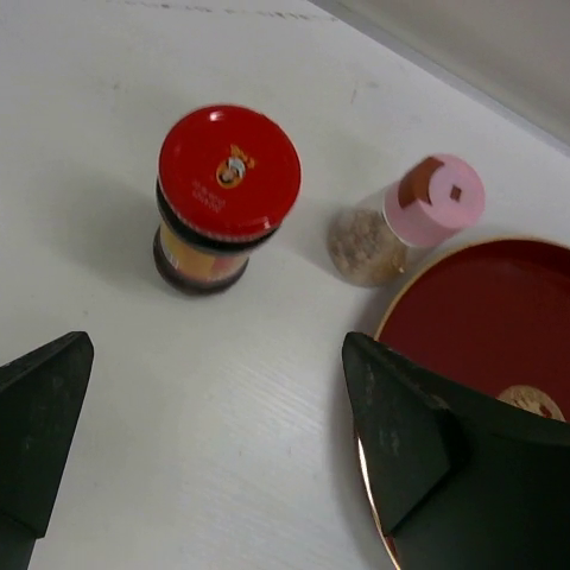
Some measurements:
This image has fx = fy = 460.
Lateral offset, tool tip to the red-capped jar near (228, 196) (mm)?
right by 4

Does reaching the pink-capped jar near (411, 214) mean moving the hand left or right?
right

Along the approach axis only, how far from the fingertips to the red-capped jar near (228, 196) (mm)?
80

